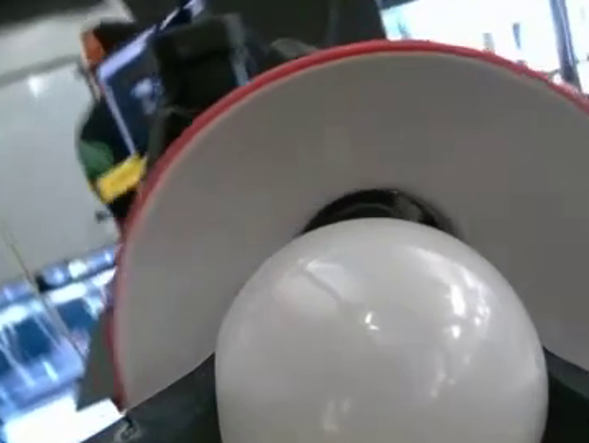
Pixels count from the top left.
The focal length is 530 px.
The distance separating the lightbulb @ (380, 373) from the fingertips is 3 centimeters.
